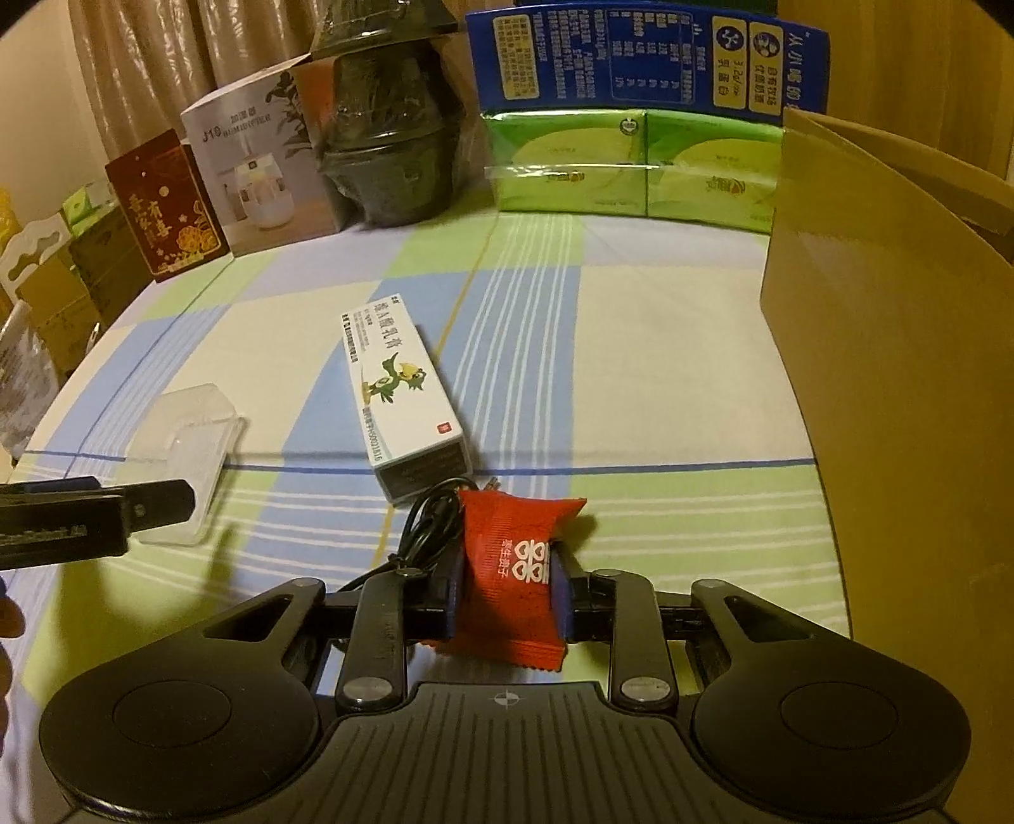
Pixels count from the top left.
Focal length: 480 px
which is deeper the cardboard box seen at x=413, y=436 or the red snack packet seen at x=505, y=616
Options: the cardboard box | the red snack packet
Answer:
the cardboard box
check: width of the cardboard box seen at x=413, y=436 < 20 mm?
Options: No | Yes
Answer:
No
Tell me how far it is between the cardboard box seen at x=413, y=436 and the red snack packet seen at x=505, y=616.
Options: 81 mm | 43 mm
Answer:
81 mm
